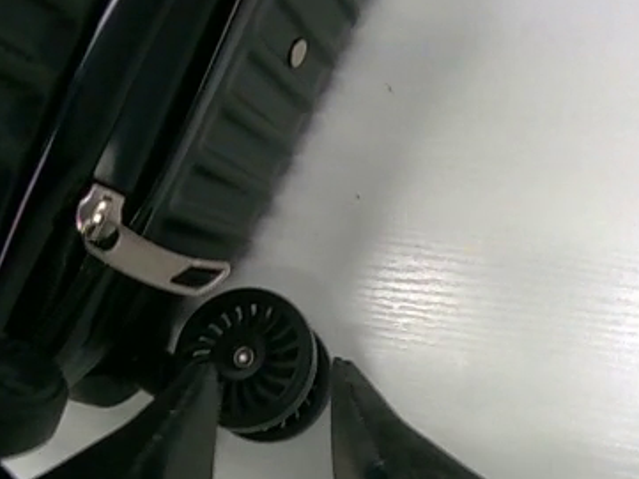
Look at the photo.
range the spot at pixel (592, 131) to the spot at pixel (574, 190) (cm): 2
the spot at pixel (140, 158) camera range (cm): 20
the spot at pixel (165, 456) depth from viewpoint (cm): 9
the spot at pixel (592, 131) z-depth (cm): 26
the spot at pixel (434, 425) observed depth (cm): 26
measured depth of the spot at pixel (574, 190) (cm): 26
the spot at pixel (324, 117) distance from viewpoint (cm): 29
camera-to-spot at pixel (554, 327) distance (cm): 25
